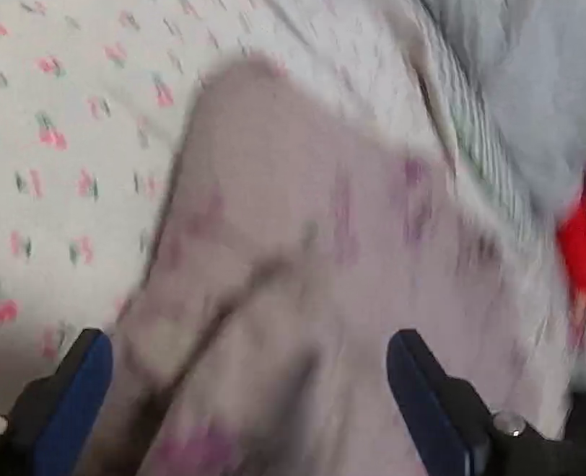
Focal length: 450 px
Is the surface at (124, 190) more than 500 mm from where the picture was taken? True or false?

False.

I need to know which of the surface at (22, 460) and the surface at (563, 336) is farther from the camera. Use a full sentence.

From the camera's viewpoint, the farther of the surface at (22, 460) and the surface at (563, 336) is the surface at (563, 336).

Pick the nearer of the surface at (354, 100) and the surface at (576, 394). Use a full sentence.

In the comparison between the surface at (354, 100) and the surface at (576, 394), the closer to the camera is the surface at (354, 100).

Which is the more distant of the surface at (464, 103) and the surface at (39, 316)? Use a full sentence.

As for the surface at (464, 103) and the surface at (39, 316), the farther away is the surface at (464, 103).

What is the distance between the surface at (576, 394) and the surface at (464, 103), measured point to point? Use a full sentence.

The distance separating the surface at (576, 394) and the surface at (464, 103) is roughly 584 mm.

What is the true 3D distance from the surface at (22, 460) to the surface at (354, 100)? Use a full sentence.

A string stretched from the surface at (22, 460) to the surface at (354, 100) would measure 395 mm.

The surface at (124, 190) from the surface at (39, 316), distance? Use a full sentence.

The surface at (124, 190) and the surface at (39, 316) sit about 78 mm from each other.

